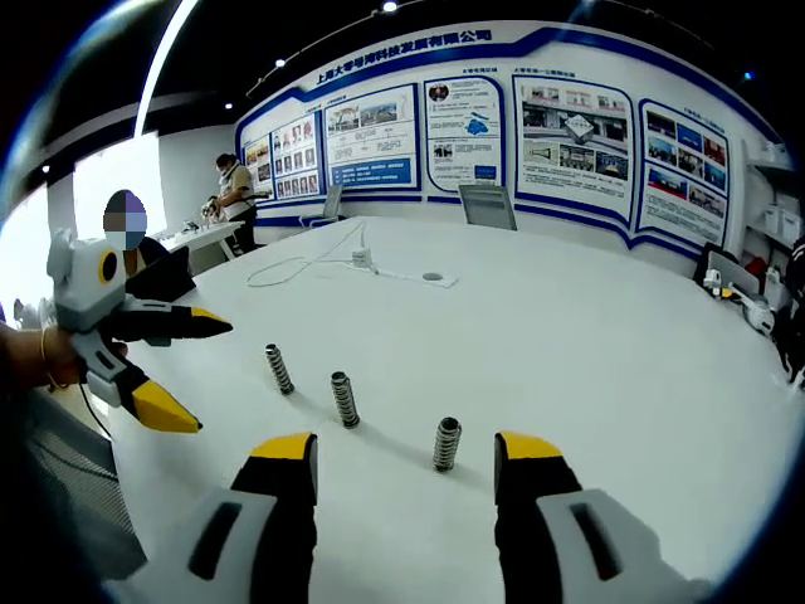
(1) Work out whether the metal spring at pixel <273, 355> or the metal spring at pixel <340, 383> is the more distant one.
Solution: The metal spring at pixel <273, 355>
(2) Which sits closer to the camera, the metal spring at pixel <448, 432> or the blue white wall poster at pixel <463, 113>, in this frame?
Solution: The metal spring
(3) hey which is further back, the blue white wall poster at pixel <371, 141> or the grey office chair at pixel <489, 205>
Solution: The blue white wall poster
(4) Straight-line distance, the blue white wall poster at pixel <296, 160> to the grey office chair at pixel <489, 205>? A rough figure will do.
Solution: 106 in
